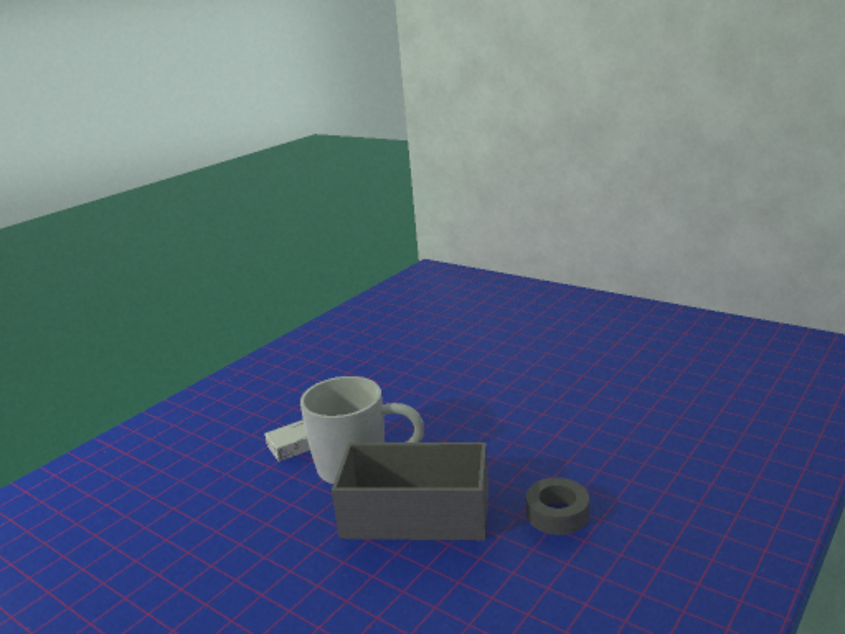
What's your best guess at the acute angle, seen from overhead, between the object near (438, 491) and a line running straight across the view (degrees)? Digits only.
7
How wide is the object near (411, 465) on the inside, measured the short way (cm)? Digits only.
6.4
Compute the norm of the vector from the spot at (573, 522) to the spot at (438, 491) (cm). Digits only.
11.9
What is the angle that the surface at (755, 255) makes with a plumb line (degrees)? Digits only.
0
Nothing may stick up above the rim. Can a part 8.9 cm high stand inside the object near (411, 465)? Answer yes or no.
No.
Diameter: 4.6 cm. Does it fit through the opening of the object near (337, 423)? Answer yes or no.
Yes.
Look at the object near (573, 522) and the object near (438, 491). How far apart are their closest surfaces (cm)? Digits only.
3.5
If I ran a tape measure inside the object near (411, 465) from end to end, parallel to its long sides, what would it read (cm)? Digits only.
12.1
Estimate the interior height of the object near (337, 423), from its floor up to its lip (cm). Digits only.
7.4
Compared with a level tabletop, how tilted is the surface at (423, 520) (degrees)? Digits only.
90
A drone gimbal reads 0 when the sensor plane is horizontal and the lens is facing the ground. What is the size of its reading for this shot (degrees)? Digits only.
66
